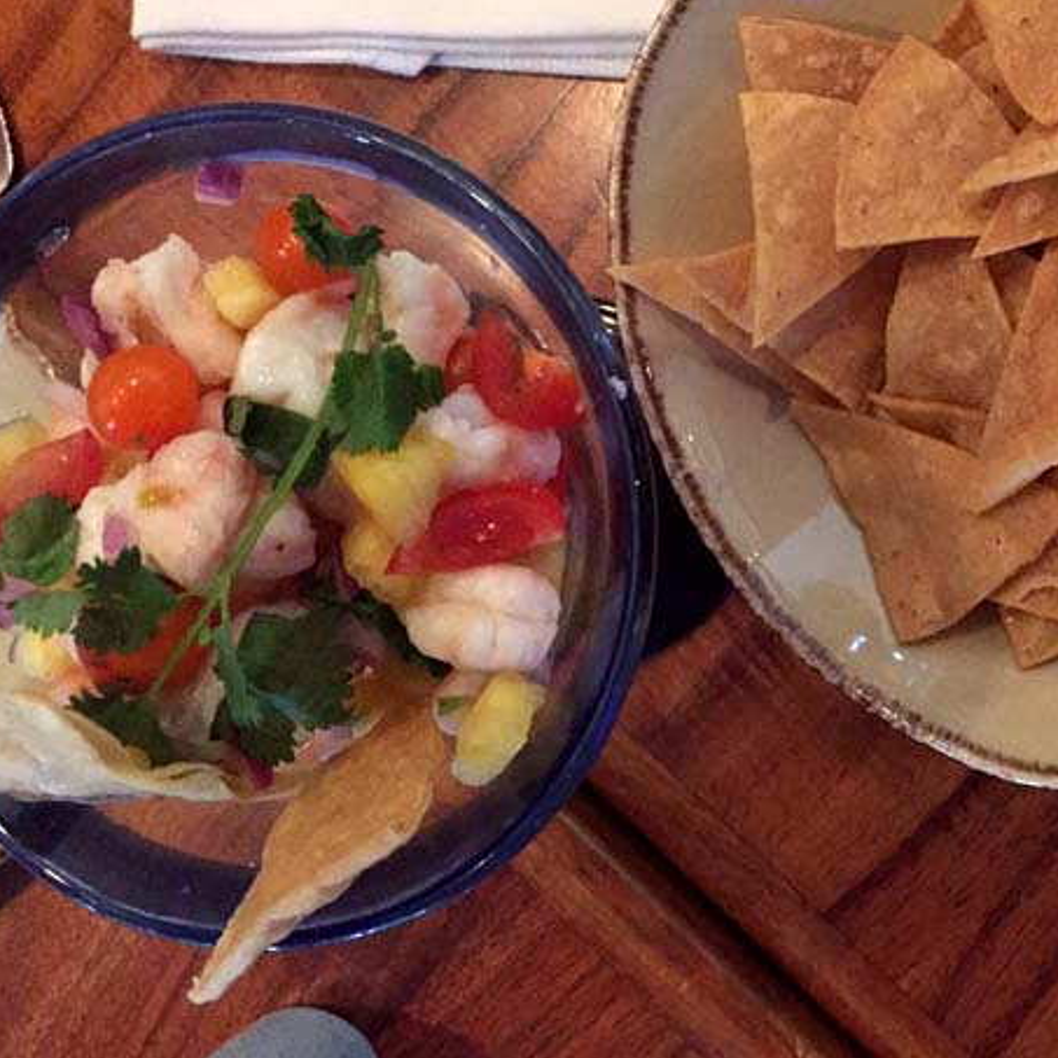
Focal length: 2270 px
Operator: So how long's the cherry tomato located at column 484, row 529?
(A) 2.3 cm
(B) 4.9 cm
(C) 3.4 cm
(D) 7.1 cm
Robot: (C) 3.4 cm
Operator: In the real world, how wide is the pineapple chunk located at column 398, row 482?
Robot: 1.8 cm.
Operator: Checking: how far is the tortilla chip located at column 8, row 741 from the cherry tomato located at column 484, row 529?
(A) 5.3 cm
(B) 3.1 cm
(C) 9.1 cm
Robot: (C) 9.1 cm
